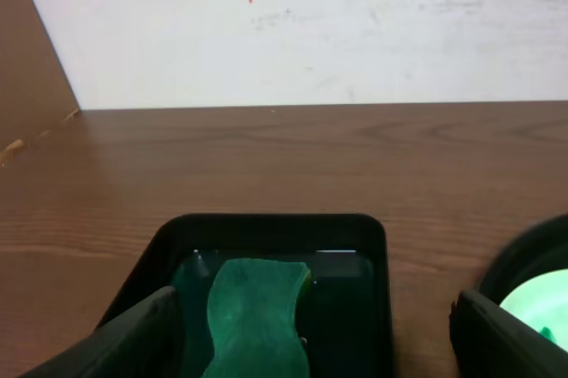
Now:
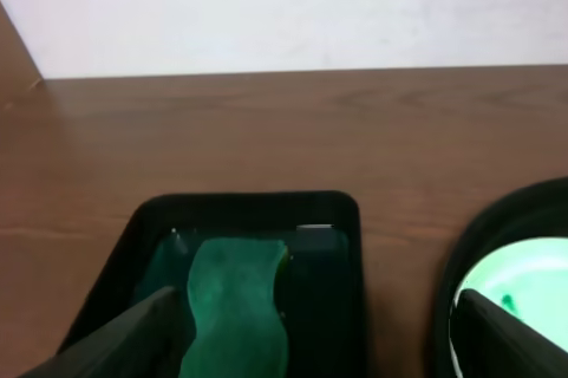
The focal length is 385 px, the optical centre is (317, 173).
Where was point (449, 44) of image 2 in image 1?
[473, 79]
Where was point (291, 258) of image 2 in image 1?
[314, 282]
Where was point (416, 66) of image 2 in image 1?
[440, 101]
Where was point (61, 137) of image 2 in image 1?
[93, 162]
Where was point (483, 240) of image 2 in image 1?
[516, 269]
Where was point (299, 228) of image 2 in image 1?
[321, 253]
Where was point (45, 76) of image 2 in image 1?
[83, 107]
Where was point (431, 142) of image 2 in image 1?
[457, 172]
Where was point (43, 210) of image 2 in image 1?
[70, 230]
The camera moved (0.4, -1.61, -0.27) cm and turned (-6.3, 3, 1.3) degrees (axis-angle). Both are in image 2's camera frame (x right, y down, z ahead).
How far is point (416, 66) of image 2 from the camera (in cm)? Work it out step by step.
In image 1: (440, 101)
Lens distortion: small
Without the rotation = (440, 101) rotated by (6.3, -3, -1.3) degrees = (419, 55)
Shift in y = 55 - 66 = -11 px
Pixels from centre = 55 - 173 = -118 px
Depth = (focal length * move down - pixels from centre * move ahead) / shift = (385 * (-1.61) - (-118) * (-0.27)) / (-11) = (-619.85 - 31.86) / (-11) = -651.71 / (-11) = 59.2 cm
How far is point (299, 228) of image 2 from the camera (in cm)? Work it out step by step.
In image 1: (321, 253)
Lens distortion: small
Without the rotation = (321, 253) rotated by (6.3, -3, -1.3) degrees = (302, 210)
Shift in y = 210 - 228 = -18 px
Pixels from centre = 210 - 173 = 37 px
Depth = (focal length * move down - pixels from centre * move ahead) / shift = (385 * (-1.61) - 37 * (-0.27)) / (-18) = (-619.85 - (-9.99)) / (-18) = -609.86 / (-18) = 33.9 cm
